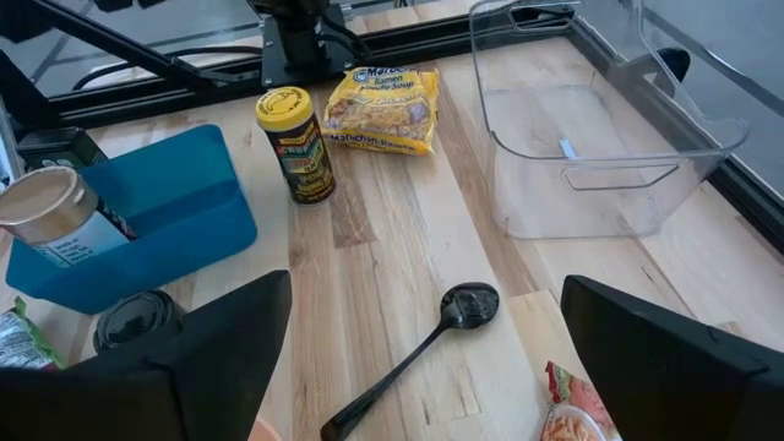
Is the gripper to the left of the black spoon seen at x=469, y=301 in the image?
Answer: yes
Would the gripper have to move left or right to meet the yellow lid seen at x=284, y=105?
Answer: left
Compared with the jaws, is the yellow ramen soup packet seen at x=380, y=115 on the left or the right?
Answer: left
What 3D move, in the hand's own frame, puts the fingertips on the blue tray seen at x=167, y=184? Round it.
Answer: left 0.26 meters / down 0.06 meters / forward 0.32 meters
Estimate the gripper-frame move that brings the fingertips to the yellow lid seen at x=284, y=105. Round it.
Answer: left 0.10 meters / up 0.03 meters / forward 0.26 meters
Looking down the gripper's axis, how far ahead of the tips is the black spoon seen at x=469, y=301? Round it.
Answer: 0.18 meters
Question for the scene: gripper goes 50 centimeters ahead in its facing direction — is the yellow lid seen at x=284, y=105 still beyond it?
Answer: no
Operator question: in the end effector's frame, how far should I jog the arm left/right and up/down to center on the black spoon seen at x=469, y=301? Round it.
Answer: right 0.05 meters / down 0.11 meters
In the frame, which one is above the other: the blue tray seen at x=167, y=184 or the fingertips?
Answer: the blue tray seen at x=167, y=184
